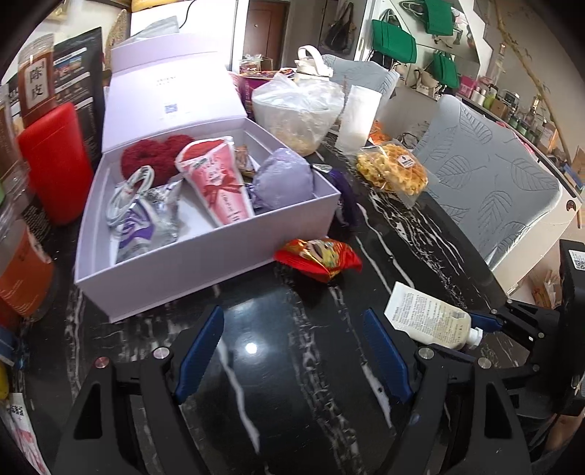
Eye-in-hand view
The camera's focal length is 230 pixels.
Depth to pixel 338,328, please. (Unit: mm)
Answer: 168 millimetres
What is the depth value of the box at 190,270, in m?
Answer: 0.153 metres
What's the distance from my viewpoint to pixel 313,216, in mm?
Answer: 189 millimetres
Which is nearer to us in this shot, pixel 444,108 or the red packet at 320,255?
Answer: the red packet at 320,255
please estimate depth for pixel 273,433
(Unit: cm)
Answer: 11.0 centimetres
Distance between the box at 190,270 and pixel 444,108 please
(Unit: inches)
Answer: 28.2 inches
